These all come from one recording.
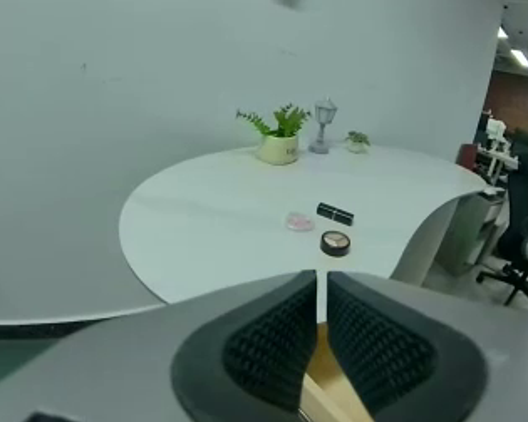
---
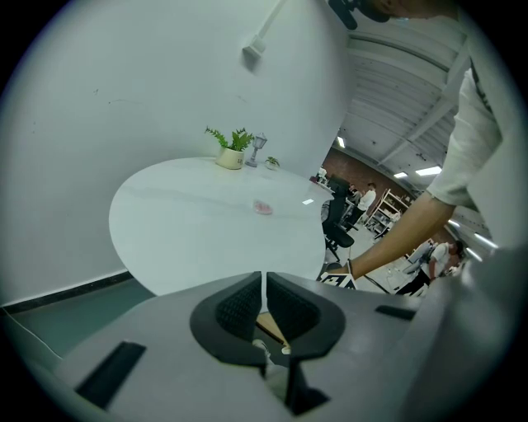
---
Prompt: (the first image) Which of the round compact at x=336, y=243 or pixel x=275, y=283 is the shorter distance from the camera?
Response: Pixel x=275, y=283.

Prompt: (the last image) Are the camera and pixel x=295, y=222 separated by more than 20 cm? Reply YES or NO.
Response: YES.

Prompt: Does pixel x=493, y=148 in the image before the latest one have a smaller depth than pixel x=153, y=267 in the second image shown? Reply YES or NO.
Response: NO.

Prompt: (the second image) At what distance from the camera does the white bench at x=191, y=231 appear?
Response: Around 17.4 cm.

